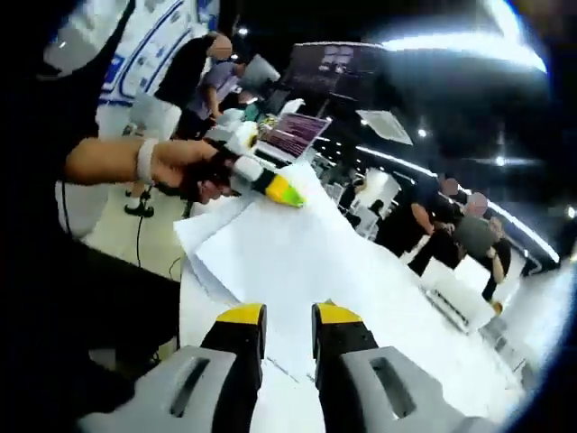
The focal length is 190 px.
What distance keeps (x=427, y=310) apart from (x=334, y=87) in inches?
37.14

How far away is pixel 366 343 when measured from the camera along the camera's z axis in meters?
0.063

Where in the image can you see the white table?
(433, 352)

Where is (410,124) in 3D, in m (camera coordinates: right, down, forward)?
(2.166, -1.678, 2.555)

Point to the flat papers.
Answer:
(288, 262)

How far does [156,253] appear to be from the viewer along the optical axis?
42.95 inches

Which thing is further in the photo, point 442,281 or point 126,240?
point 126,240

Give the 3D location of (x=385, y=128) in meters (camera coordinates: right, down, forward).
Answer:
(1.785, -1.676, 2.888)

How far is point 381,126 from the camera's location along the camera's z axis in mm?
2919

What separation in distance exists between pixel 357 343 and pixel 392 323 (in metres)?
0.303

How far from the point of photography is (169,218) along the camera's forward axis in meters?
1.527

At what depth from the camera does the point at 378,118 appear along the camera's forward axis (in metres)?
2.726

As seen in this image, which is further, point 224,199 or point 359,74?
point 359,74

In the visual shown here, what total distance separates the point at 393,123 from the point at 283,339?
134.14 inches

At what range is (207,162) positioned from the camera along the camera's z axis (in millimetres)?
233

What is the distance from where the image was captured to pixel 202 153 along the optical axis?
0.224 m

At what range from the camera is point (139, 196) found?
4.295ft

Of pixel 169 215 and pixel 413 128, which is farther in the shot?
pixel 413 128

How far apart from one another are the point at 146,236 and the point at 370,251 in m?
1.493
